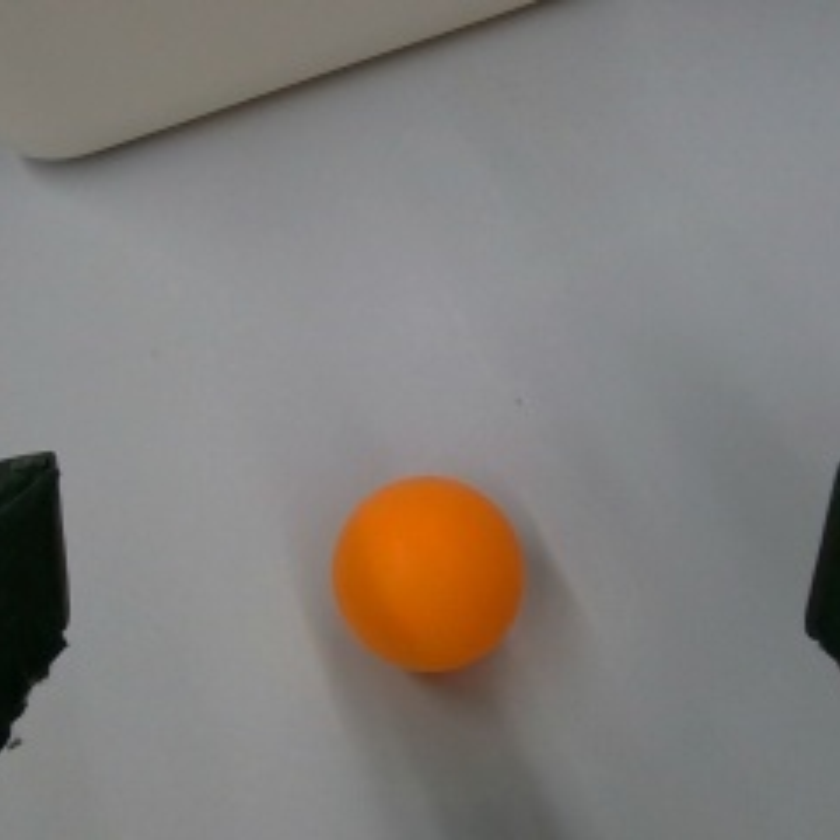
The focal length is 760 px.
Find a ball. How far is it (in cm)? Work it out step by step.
Location: (425, 572)
Edge pixels: (427, 477), (427, 673)
Size in the image = 673 - 477 = 196 px
True size ≈ 4.0 cm
Depth = focal length · true size / size in the image = 760 · 4.0 / 196 = 15.5 cm
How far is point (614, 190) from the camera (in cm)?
23.0
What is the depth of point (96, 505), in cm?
20.5
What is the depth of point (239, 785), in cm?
16.6
